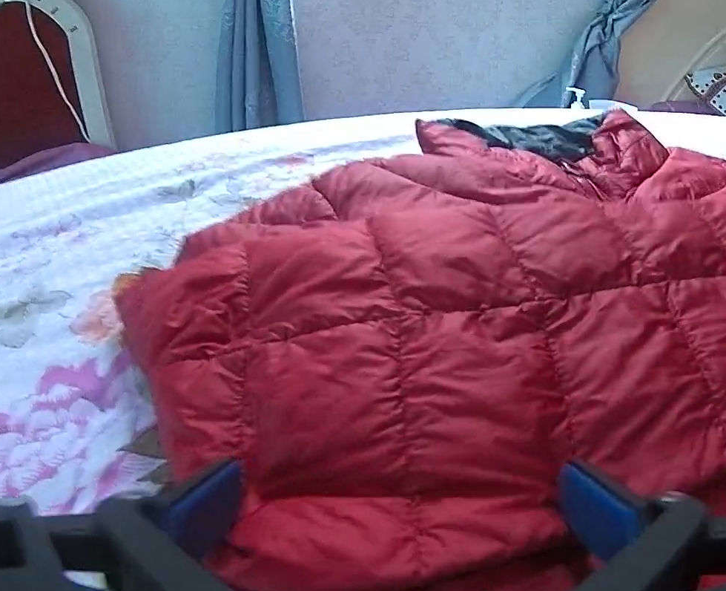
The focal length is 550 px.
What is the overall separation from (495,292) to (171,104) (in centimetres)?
121.8

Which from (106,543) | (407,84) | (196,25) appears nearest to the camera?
(106,543)

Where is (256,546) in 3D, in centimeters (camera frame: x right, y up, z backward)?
(-2.9, -6.5, -13.3)

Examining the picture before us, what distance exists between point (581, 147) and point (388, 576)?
354mm

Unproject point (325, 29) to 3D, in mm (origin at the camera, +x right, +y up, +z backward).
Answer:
(-95, 617, -1183)

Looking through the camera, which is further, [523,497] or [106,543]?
[523,497]

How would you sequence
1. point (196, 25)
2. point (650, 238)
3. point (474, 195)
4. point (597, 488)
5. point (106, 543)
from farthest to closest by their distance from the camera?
1. point (196, 25)
2. point (474, 195)
3. point (650, 238)
4. point (597, 488)
5. point (106, 543)

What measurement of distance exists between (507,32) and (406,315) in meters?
1.278

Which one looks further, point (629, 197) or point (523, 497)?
point (629, 197)

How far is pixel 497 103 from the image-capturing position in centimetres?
133.9

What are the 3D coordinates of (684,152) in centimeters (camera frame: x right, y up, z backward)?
(23.6, 11.1, -35.5)

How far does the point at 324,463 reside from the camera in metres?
0.153

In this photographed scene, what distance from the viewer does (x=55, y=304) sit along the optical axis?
27.5 cm

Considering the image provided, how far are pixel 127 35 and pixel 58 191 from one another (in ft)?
3.006

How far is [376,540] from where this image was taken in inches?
5.28

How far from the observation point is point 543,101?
1265 mm

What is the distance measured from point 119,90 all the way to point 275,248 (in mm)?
1179

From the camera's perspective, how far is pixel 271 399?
17.1cm

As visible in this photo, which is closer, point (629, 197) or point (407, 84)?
point (629, 197)

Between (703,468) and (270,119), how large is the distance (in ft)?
3.706

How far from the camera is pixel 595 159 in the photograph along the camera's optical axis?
355mm

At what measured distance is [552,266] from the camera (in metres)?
0.205

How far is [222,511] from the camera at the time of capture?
0.400 feet
